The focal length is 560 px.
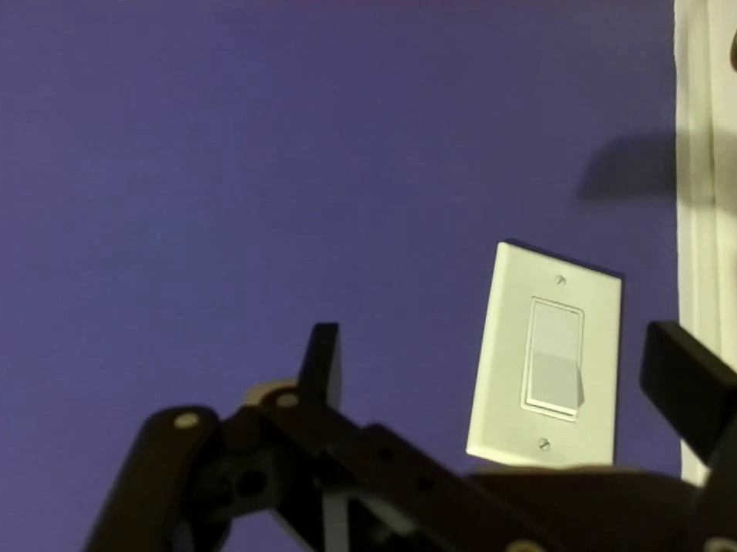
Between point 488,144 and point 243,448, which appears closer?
point 243,448

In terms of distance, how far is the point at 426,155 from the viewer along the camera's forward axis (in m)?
0.341

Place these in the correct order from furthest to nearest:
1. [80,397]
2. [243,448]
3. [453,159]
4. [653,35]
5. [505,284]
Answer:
1. [653,35]
2. [453,159]
3. [505,284]
4. [80,397]
5. [243,448]

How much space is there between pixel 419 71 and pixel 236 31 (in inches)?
4.54

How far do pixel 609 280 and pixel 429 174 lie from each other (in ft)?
0.409

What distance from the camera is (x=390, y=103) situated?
0.349 metres

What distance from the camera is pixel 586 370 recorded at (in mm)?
305

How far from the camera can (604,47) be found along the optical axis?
15.70 inches

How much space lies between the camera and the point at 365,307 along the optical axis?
1.001ft

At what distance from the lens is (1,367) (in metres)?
0.271

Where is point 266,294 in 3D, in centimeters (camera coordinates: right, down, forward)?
(-5.4, 1.0, 30.0)

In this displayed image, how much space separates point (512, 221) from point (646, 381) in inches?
7.51

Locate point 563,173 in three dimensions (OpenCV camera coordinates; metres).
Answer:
(0.123, -0.065, 0.353)

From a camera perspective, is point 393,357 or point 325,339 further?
point 393,357

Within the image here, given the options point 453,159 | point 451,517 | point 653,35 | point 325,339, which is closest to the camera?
point 451,517

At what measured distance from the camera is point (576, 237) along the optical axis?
33.9 cm

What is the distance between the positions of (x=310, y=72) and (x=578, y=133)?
0.177 meters

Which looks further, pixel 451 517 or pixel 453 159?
pixel 453 159

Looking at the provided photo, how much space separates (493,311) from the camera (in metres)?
0.310

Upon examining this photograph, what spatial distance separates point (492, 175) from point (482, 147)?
0.066 ft

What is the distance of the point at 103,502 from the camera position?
0.258m

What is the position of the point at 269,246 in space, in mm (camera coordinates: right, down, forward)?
(-54, -16, 309)

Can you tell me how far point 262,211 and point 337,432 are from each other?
0.231 metres
